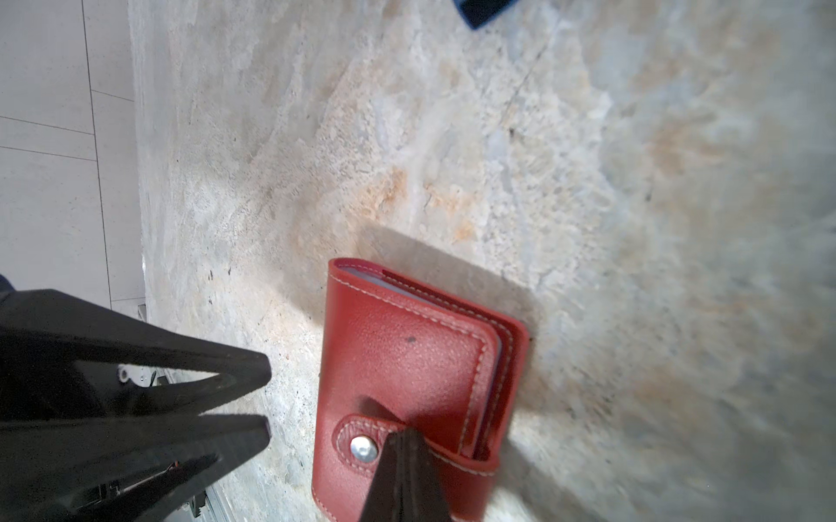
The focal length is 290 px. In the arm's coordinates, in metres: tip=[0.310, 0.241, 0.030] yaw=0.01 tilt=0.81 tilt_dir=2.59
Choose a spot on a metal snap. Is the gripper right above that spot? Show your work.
Metal snap: at (364, 449)
Spot straight below the gripper: (435, 423)
Offset right in the picture ≈ -0.010 m
Offset up in the picture ≈ -0.001 m
Picture right, in the arm's axes = (cos(yaw), sin(yaw)) = (cos(0.01), sin(0.01)) = (1.000, 0.010)
Picture up, in the arm's axes = (-sin(yaw), cos(yaw)) = (-0.010, 1.000)
Move = offset right × picture right + offset up × picture up = -0.010 × (1.000, 0.010) + (-0.001) × (-0.010, 1.000) = (-0.010, -0.001) m
Target = tip + move = (0.310, 0.241) + (-0.010, -0.001) = (0.300, 0.240) m
Length of the move = √((-0.010)² + (-0.001)²) = 0.010 m
Lined up (within 0.02 m)? 0.010 < 0.02, so yes
